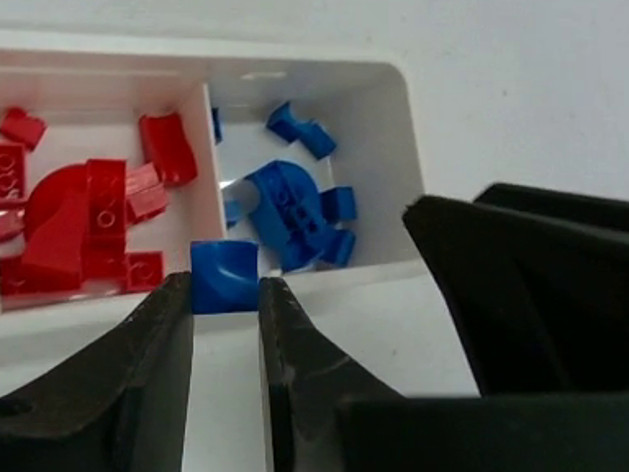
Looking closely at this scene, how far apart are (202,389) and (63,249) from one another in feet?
0.31

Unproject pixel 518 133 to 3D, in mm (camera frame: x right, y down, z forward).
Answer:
(125, -63, 404)

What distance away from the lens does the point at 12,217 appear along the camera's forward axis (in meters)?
0.24

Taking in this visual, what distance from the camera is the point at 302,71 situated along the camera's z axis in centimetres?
26.8

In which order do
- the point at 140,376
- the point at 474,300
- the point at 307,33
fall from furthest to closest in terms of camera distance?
the point at 307,33
the point at 474,300
the point at 140,376

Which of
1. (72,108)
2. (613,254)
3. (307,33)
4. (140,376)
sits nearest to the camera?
(140,376)

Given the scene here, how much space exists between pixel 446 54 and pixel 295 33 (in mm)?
101

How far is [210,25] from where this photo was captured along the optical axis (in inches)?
12.13

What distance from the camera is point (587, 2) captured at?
1.504 feet

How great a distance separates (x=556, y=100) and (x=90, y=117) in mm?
301

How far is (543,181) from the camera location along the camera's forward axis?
40.9 cm

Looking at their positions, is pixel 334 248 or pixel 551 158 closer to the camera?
pixel 334 248

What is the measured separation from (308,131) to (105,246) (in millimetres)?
115

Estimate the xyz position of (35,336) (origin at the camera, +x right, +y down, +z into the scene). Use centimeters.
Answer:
(-11.2, 4.0, 24.9)

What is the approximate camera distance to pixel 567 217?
8.25 inches

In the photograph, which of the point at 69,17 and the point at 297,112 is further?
the point at 297,112

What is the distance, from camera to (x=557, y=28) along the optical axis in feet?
1.44

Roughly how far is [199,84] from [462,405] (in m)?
0.24

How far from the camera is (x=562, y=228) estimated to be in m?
0.17

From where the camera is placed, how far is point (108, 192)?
0.24 meters

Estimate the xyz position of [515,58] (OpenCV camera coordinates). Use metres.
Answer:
(0.126, -0.113, 0.412)

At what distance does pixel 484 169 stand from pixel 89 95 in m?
0.23

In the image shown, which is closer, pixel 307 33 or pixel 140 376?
pixel 140 376
